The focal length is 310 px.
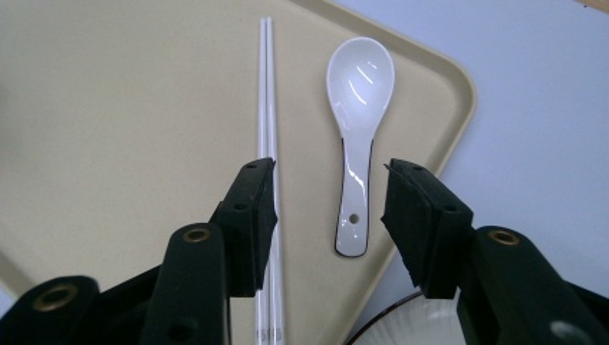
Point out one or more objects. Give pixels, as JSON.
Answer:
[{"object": "white spoon", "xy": [358, 130]}]

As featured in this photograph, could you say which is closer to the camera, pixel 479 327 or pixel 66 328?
pixel 66 328

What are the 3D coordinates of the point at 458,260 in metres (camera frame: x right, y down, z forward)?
(0.041, 0.023, 0.082)

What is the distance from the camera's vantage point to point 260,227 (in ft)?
0.266

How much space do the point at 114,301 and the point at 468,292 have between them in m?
0.081

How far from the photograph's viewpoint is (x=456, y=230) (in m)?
0.079

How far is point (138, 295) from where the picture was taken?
0.213 feet

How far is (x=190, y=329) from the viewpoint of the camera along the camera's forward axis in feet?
0.164

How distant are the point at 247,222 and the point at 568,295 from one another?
0.220ft

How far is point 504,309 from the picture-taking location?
0.200 ft

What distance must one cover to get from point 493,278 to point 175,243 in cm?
6.9

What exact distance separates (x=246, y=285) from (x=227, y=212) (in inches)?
0.78

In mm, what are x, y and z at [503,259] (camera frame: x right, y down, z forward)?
(44, 19, 67)

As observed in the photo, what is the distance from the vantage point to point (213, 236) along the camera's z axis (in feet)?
0.231

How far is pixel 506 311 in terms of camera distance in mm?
61

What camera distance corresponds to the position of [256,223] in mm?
78
